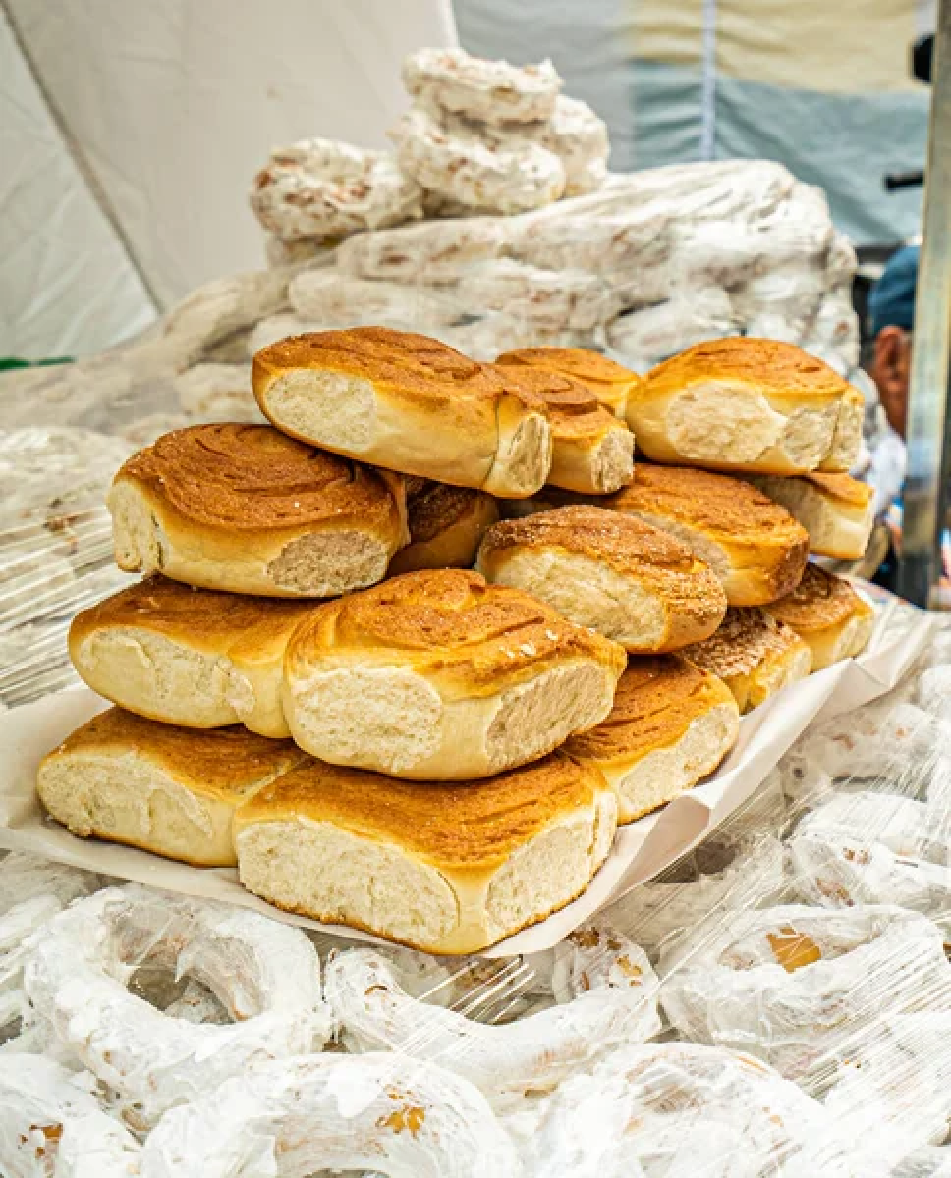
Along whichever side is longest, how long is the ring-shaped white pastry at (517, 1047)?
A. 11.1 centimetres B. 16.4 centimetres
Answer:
A.
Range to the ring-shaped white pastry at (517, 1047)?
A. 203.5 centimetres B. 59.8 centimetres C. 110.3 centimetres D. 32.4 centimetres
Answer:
B.
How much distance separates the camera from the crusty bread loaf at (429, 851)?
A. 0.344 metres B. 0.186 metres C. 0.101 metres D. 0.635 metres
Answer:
D.
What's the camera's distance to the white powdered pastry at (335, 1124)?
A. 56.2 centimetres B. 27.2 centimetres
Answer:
A.
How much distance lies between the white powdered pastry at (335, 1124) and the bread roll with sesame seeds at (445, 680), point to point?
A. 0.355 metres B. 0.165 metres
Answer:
B.
